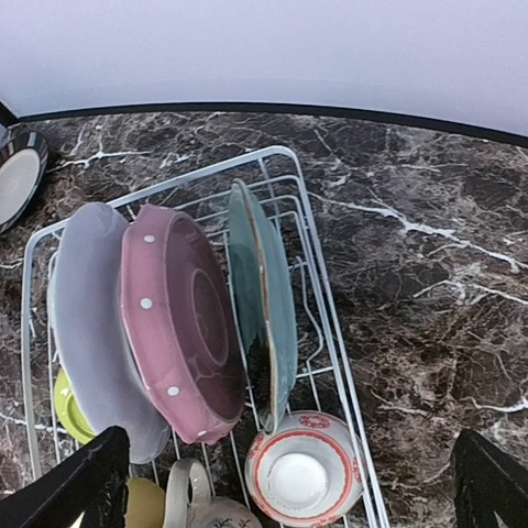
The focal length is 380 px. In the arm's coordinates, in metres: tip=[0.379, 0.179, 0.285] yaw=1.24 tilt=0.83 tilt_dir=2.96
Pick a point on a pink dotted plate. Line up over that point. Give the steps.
Pink dotted plate: pixel (176, 308)
Going straight down, the gripper lands at: (333, 421)
Offset right in the image ≈ -0.085 m
Offset up in the image ≈ 0.070 m
Image right, in the arm's axes = (cos(yaw), sin(yaw)) = (cos(1.24), sin(1.24)) = (0.325, 0.946)
Image up, in the arm's axes = (-sin(yaw), cos(yaw)) = (-0.946, 0.325)
Move = offset right × image right + offset up × image up = -0.085 × (0.325, 0.946) + 0.070 × (-0.946, 0.325) = (-0.094, -0.058) m
Goal = tip + move = (0.379, 0.179) + (-0.094, -0.058) = (0.285, 0.121) m
Length of the move = √((-0.094)² + (-0.058)²) = 0.110 m
Lined up to begin with (within 0.02 m)? 0.110 ≥ 0.02, so no
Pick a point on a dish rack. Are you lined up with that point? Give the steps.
Dish rack: pixel (270, 171)
Going straight down, the gripper lands at: (333, 421)
Offset right in the image ≈ -0.071 m
Offset up in the image ≈ 0.290 m
Image right, in the arm's axes = (cos(yaw), sin(yaw)) = (cos(1.24), sin(1.24)) = (0.325, 0.946)
Image up, in the arm's axes = (-sin(yaw), cos(yaw)) = (-0.946, 0.325)
Move = offset right × image right + offset up × image up = -0.071 × (0.325, 0.946) + 0.290 × (-0.946, 0.325) = (-0.297, 0.027) m
Goal = tip + move = (0.379, 0.179) + (-0.297, 0.027) = (0.082, 0.206) m
Length of the move = √((-0.297)² + 0.027²) = 0.298 m
Lined up (within 0.02 m)? 0.298 ≥ 0.02, so no
